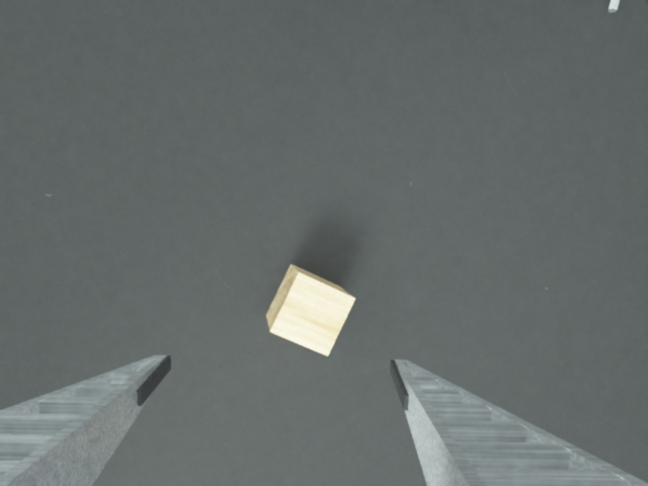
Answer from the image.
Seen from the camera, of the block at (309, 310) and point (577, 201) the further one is point (577, 201).
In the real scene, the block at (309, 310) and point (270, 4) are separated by 0.193 m, point to point.
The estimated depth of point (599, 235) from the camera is 0.319 m.
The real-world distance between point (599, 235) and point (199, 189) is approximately 0.304 m.
